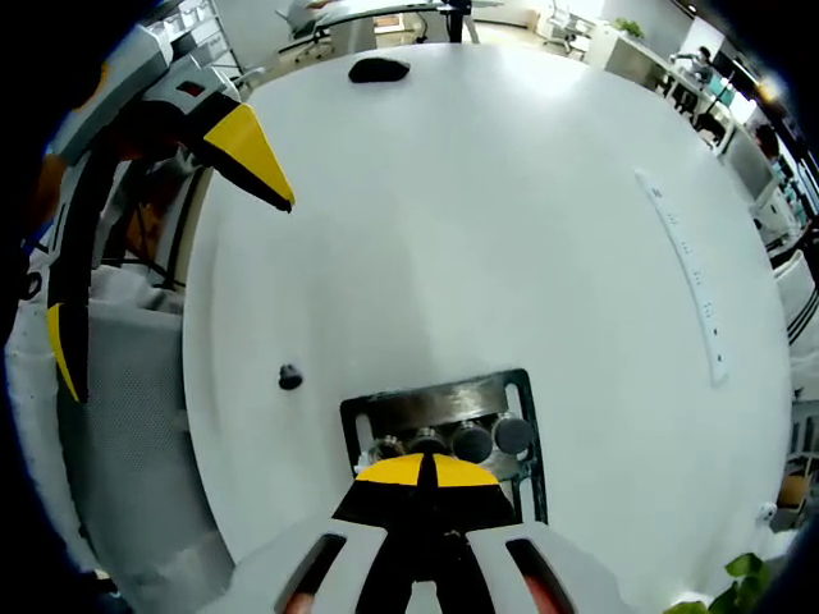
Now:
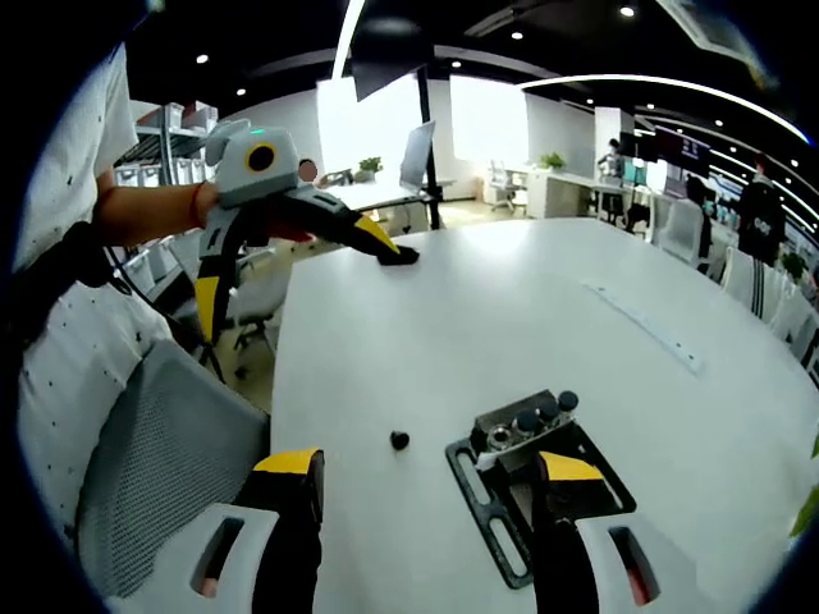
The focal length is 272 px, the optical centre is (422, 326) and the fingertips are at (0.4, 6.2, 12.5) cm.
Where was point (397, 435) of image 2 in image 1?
[287, 376]
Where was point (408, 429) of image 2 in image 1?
[304, 369]
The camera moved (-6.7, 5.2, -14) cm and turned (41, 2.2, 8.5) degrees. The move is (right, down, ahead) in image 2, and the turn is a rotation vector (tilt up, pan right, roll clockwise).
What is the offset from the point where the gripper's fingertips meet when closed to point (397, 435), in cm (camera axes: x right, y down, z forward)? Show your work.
Same point in image 1: (287, 376)
Lens distortion: small
Without the rotation = (287, 376) rotated by (-41, -2.2, -8.5) degrees = (216, 718)
Parallax in y = 718 - 435 = 283 px
Pixels from centre = 718 - 326 = 392 px
Depth = (focal length · move down - pixels from centre · move ahead) / parallax = (272 · 5.2 - 392 · (-14)) / 283 = (1414.4 - (-5488)) / 283 = 6902.4 / 283 = 24.4 cm
Right of the camera ≈ -2.4 cm
Down from the camera ≈ 10.4 cm
Offset = (right, down, depth) - fingertips = (-2.4, 10.4, 24.4) - (0.4, 6.2, 12.5) = (-2.8, 4.2, 11.9) cm
Between the fingers? no
